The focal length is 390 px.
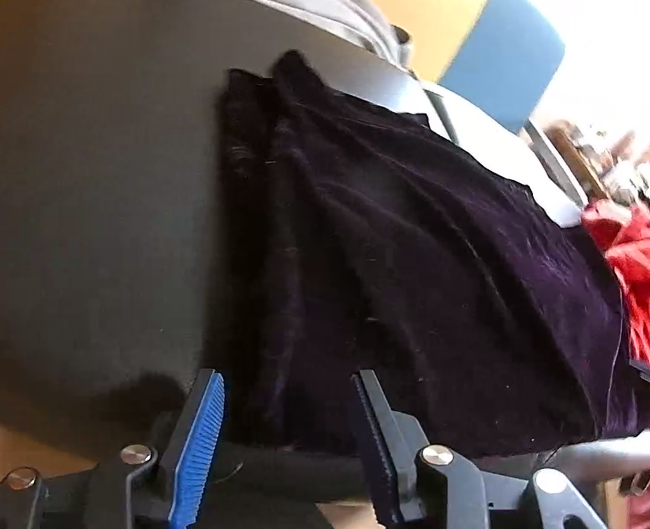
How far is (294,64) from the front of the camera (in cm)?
30.3

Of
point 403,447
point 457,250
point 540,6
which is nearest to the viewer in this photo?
point 403,447

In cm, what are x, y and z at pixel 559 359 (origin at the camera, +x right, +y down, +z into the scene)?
(15.5, 6.0, 22.2)

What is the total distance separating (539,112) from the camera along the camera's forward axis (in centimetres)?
141.9

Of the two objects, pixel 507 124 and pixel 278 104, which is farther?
pixel 507 124

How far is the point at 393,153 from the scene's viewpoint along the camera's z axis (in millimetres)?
282

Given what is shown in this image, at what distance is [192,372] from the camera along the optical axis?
0.139 meters

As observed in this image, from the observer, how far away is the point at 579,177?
4.450ft

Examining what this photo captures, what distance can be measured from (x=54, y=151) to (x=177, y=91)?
109mm

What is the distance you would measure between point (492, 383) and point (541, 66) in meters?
1.259

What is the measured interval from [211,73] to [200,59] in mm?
23

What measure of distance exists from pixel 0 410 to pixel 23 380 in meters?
0.015

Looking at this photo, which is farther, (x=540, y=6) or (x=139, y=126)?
(x=540, y=6)

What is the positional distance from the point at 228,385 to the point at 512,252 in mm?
218

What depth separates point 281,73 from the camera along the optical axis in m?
0.294

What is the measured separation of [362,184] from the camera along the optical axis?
237 millimetres

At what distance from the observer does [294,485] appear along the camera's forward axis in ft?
0.427

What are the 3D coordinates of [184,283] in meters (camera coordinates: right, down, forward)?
(-0.059, 0.008, 0.160)

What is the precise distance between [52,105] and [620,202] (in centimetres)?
168.1

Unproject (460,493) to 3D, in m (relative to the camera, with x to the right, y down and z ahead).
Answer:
(0.027, 0.043, 0.064)

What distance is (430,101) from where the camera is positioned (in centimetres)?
53.8

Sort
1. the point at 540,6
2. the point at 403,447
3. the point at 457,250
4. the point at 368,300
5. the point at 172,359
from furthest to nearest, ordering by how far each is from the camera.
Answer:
the point at 540,6 → the point at 457,250 → the point at 368,300 → the point at 172,359 → the point at 403,447

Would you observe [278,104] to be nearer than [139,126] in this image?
No
